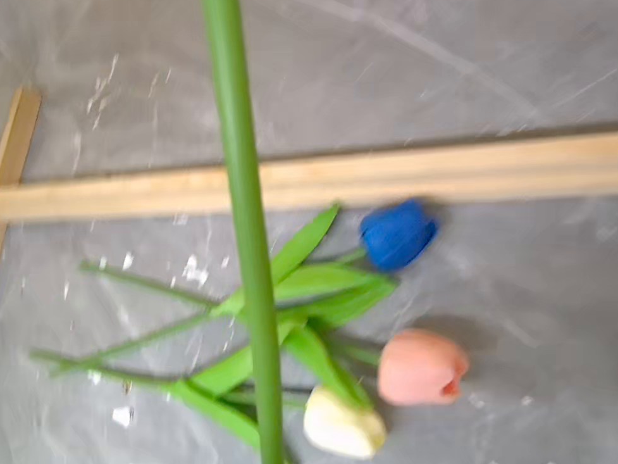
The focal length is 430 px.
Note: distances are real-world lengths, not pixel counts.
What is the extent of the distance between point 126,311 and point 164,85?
20.4 centimetres

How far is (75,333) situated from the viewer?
341 mm

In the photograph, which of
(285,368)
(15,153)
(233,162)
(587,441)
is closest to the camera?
(233,162)

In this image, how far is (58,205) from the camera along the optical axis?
37.4 centimetres

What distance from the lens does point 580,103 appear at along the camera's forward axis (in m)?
0.28

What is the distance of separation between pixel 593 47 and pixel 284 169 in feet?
0.65

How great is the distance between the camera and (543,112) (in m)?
0.28

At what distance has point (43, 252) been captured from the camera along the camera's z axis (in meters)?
0.39

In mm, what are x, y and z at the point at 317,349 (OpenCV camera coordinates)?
(4, 66, 254)

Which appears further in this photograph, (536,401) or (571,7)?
(571,7)

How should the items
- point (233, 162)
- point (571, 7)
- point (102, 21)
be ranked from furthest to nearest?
point (102, 21), point (571, 7), point (233, 162)

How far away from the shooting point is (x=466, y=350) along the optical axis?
0.822ft

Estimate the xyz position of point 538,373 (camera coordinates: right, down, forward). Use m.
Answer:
(0.120, 0.071, 0.237)

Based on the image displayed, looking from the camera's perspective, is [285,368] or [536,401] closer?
[536,401]

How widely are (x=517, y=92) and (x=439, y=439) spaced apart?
20.5 cm

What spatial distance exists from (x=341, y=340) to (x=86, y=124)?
13.24 inches

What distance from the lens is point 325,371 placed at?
248mm

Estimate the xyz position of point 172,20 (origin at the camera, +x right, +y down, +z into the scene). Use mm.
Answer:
(-139, -196, 430)

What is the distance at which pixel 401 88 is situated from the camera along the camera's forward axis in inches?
12.62

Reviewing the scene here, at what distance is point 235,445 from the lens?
27.0 cm

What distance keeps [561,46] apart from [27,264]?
0.46 meters

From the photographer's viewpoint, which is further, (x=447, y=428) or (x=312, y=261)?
(x=312, y=261)

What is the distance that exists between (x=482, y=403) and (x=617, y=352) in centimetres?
6.8
